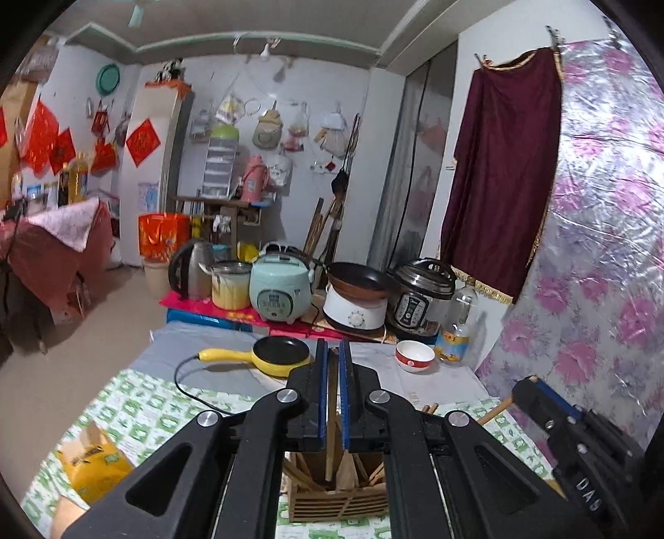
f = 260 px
Determine the distance from the yellow electric pan at (282, 353) to the kettle at (189, 270).
a. 864 millimeters
b. 512 millimeters
b
Work out whether the yellow electric pan at (282, 353) or the spot at (361, 273) is the more distant one.
a. the yellow electric pan at (282, 353)
b. the spot at (361, 273)
b
What is the depth value of the spot at (286, 351)?
a. 645 millimeters
b. 1251 millimeters
a
Tell me the distance from the camera to the spot at (391, 161).
a. 3956 millimeters
b. 2070 millimeters
b
Who's closer to the camera, the red-and-white bowl at (413, 355) or the kettle at (189, 270)?
a. the kettle
b. the red-and-white bowl
b
How much is the distance from the spot at (504, 214) to the red-and-white bowl at (413, 355)?
a. 284 millimeters
b. 566 millimeters
b
Between the spot at (184, 224) and the spot at (391, 161), what's the distance?
a. 1006 millimeters
b. 3258 millimeters
c. 559 millimeters
d. 1810 millimeters
d
